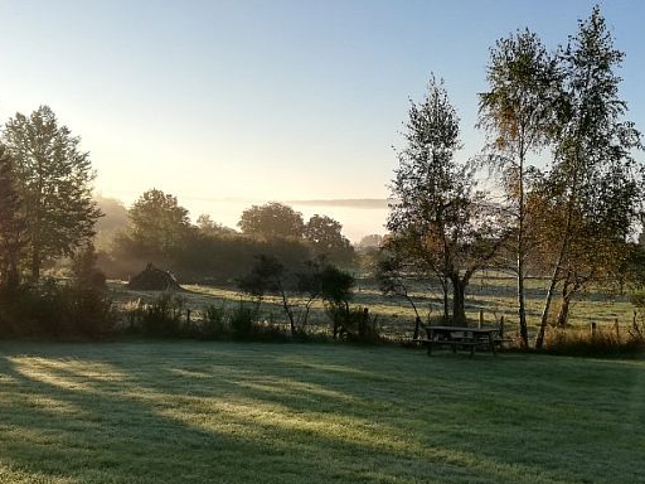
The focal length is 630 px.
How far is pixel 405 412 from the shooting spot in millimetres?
8510

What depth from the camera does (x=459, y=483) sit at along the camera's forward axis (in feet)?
18.1

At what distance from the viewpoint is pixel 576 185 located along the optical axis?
20814 mm

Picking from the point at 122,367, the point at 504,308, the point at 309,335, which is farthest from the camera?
the point at 504,308

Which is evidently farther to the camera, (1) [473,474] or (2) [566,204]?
(2) [566,204]

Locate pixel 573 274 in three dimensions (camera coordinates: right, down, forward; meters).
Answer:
(8.99, 1.14, 23.26)

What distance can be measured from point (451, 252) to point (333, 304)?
4899 millimetres

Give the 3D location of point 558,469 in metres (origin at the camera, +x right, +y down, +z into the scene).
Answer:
(2.23, 2.15, 6.20)

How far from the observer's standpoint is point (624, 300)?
52658 millimetres

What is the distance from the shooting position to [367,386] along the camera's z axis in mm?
10615

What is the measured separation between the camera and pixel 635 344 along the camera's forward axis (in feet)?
63.0

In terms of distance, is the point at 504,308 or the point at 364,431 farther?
the point at 504,308

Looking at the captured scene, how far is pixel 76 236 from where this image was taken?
51481 mm

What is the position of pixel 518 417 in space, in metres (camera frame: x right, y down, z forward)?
(2.58, 2.32, 8.59)

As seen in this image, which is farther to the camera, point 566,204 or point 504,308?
point 504,308

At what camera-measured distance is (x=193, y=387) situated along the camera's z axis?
32.3 ft

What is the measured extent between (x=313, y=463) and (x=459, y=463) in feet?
4.72

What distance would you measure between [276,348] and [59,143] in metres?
39.5

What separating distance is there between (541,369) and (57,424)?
10.5 metres

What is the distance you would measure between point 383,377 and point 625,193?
13042mm

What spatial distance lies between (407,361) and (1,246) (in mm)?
26920

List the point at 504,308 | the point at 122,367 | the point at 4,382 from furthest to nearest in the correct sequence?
the point at 504,308 → the point at 122,367 → the point at 4,382

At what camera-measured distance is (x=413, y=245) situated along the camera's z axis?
21822 millimetres
